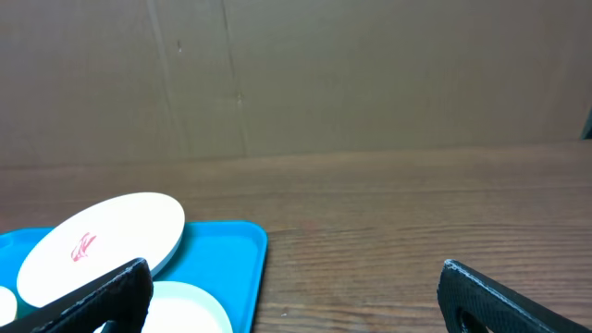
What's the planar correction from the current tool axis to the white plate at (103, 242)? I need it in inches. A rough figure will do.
10 inches left / 7 inches down
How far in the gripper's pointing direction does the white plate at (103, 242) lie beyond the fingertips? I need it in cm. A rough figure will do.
about 25 centimetres
